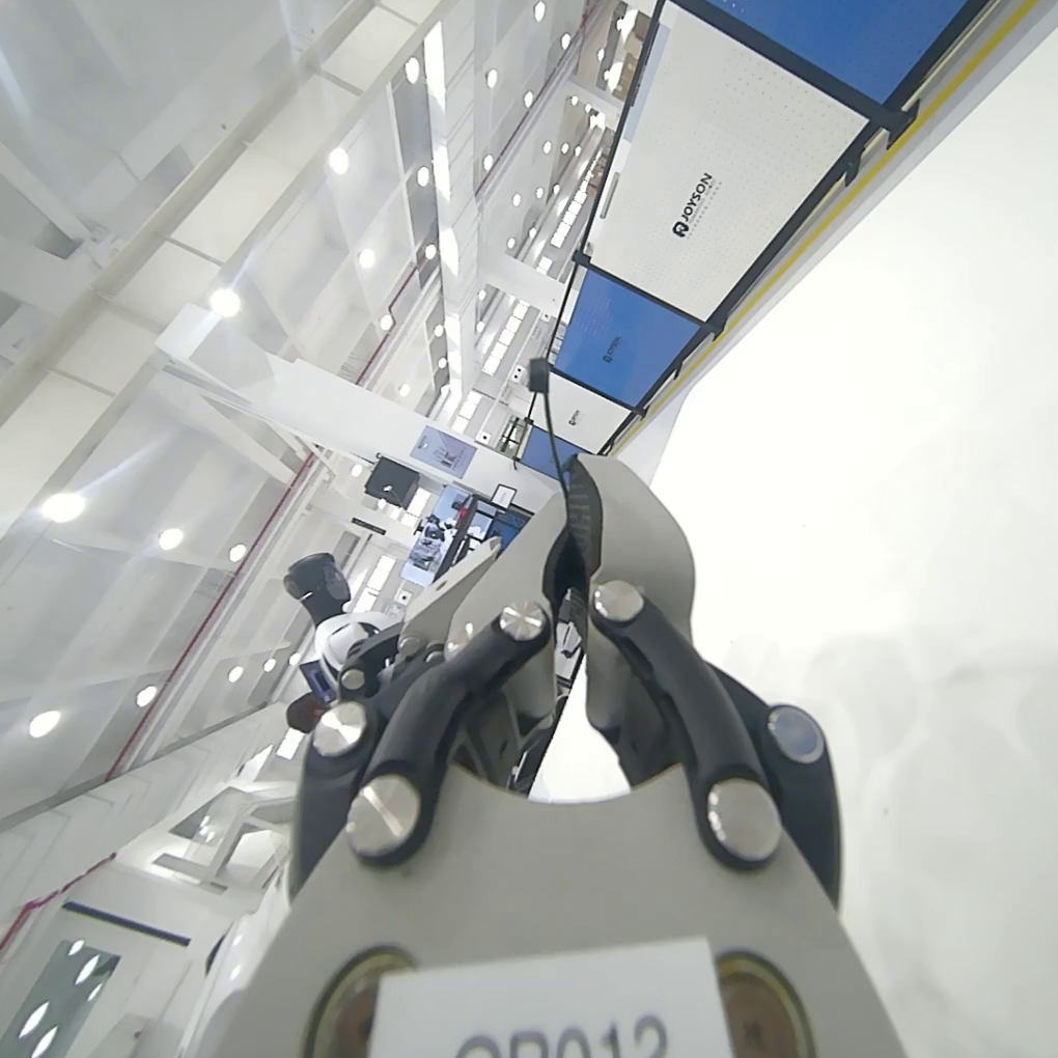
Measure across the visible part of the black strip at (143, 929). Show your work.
Real span: about 121.4 cm
Endpoints: (63, 904), (189, 943)
Span in the image = sqrt((189 - 63)^2 + (943 - 904)^2) = 132 px
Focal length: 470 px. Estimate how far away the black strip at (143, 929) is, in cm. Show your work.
Distance from the camera = focal length * real span / span in the image = 470 * 121.4 / 132 = 432.3 cm
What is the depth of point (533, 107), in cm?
611.4
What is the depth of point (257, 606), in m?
6.14
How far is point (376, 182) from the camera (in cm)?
506.1
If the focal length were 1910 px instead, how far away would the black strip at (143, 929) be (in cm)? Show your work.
Distance from the camera = focal length * real span / span in the image = 1910 * 121.4 / 132 = 1756.6 cm
